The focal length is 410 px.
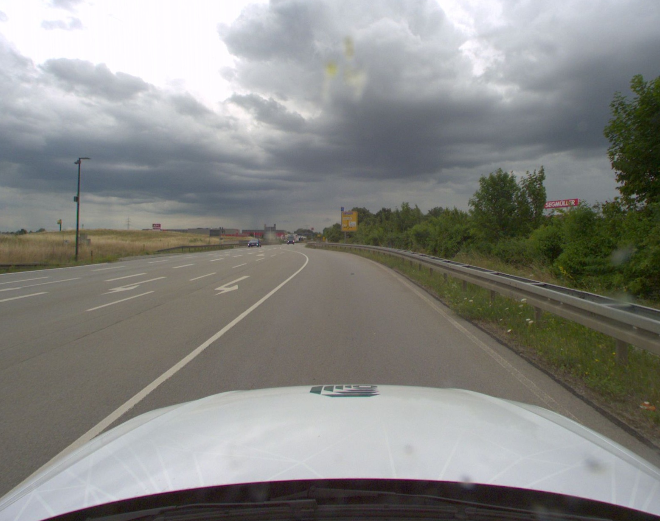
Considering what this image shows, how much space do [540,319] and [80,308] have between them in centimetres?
944

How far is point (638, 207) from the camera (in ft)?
35.7

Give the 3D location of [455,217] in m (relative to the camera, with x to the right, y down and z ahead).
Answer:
(8.72, -2.95, 28.18)

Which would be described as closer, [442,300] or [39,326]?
[39,326]

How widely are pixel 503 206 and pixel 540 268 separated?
26.1ft

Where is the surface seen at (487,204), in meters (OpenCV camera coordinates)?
(8.69, -3.07, 22.42)

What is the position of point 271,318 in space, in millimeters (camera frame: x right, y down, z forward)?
(-1071, 1051, 7771)

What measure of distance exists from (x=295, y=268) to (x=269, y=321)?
40.4 ft

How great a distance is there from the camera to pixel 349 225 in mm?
58765

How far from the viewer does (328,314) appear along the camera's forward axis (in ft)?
26.7

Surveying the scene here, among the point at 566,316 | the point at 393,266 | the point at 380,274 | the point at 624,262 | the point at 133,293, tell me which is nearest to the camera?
the point at 566,316

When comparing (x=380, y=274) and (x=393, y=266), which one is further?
(x=393, y=266)

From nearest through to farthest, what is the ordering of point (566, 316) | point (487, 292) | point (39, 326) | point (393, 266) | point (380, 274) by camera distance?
point (566, 316) → point (39, 326) → point (487, 292) → point (380, 274) → point (393, 266)

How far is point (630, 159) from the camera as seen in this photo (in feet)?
35.3

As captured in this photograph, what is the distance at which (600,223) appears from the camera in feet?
44.4

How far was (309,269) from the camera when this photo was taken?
1904 cm

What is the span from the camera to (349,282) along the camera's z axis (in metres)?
13.3

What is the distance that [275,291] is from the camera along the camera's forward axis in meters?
11.5

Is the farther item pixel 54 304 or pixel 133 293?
pixel 133 293

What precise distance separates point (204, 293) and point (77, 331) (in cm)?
449

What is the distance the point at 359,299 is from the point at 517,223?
13.0 metres

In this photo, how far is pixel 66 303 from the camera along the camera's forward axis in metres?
10.3

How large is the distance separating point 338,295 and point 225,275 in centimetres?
775
